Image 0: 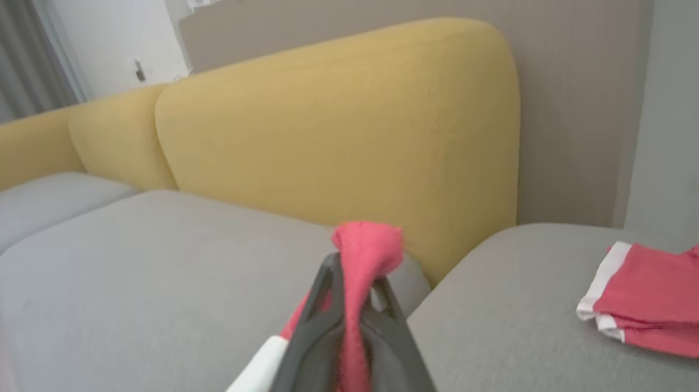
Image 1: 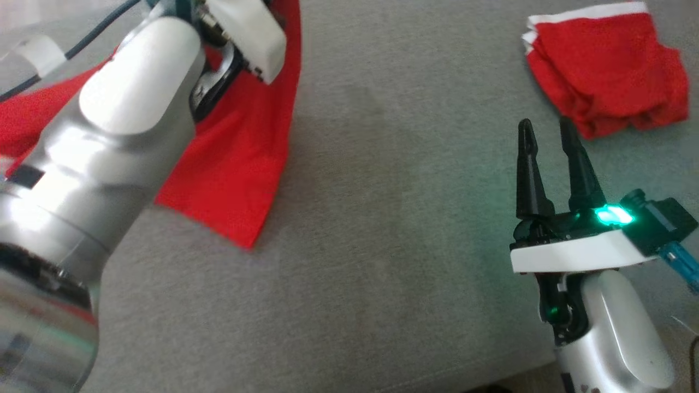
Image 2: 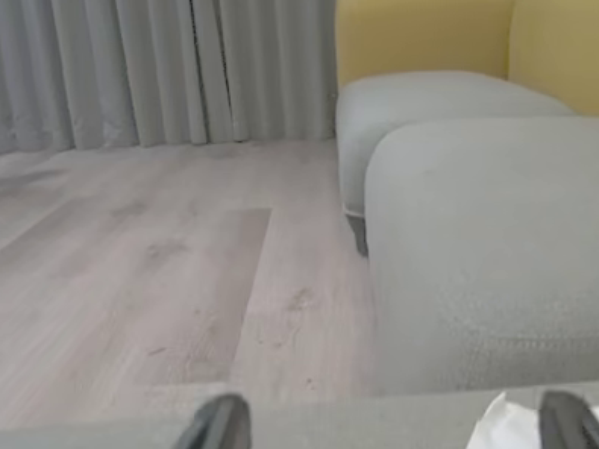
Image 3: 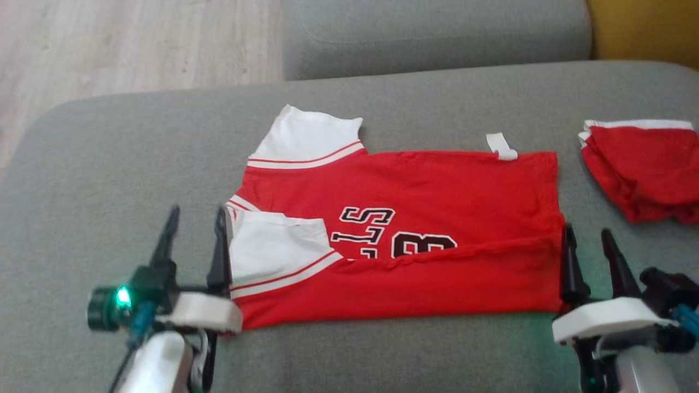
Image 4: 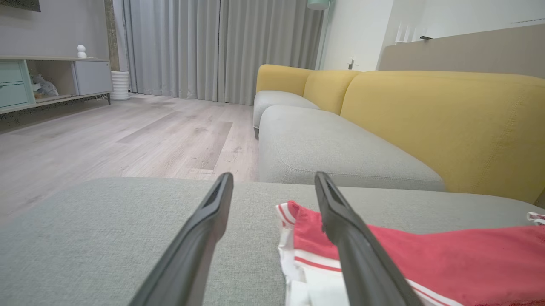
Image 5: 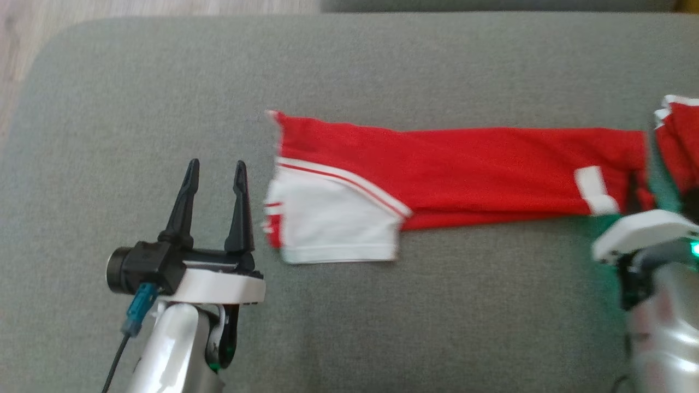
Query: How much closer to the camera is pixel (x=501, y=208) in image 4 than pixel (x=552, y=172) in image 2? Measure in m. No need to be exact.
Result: 0.5
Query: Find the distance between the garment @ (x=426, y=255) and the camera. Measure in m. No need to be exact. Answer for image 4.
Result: 0.2
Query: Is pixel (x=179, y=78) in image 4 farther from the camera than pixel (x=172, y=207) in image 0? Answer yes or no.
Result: yes
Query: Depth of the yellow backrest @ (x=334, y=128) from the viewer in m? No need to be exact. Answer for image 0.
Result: 0.7
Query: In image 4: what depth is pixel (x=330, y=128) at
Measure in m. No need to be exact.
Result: 0.9
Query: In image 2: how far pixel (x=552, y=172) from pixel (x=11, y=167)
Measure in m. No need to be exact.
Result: 2.9
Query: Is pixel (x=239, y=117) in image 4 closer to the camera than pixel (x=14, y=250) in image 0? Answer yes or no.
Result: no
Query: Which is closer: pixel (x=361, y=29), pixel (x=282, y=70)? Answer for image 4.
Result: pixel (x=361, y=29)
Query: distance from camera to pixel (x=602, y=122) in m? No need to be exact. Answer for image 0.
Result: 0.7
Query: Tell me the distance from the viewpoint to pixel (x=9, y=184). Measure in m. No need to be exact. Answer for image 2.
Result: 3.0
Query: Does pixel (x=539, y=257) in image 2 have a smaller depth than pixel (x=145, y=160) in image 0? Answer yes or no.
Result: yes
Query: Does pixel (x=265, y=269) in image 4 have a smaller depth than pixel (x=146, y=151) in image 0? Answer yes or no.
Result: yes
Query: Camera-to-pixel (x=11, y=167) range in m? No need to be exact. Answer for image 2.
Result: 3.4
